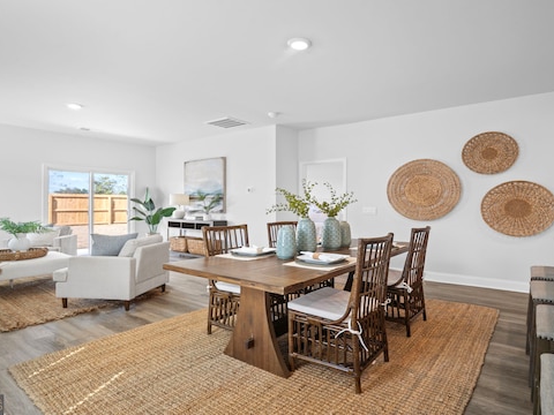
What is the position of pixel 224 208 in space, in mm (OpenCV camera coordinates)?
(-996, 11, 6717)

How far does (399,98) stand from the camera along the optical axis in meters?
4.05

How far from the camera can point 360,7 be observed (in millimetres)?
2216

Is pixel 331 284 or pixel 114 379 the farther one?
pixel 331 284

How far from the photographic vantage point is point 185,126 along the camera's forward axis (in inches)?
236

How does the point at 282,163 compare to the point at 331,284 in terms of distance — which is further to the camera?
the point at 282,163

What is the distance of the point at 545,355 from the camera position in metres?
1.19

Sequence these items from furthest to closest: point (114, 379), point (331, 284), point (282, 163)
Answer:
1. point (282, 163)
2. point (331, 284)
3. point (114, 379)

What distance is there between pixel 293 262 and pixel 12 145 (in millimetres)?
6309

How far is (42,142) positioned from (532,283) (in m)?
7.79

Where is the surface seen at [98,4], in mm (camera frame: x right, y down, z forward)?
(-1160, -1345, 2342)

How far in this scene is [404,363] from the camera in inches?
88.1

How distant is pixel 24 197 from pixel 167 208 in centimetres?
240

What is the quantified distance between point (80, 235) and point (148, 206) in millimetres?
1394

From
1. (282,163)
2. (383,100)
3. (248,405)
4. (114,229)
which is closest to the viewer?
(248,405)

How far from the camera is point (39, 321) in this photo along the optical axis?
132 inches

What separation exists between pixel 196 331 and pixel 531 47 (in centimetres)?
373

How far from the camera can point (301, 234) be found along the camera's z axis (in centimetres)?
276

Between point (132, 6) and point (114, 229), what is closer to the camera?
point (132, 6)

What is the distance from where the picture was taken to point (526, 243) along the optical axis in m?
3.82

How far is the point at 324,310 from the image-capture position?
6.64 ft

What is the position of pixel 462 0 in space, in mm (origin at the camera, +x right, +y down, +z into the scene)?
(1209, -1348, 2053)

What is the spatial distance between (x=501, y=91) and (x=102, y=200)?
7.57 metres
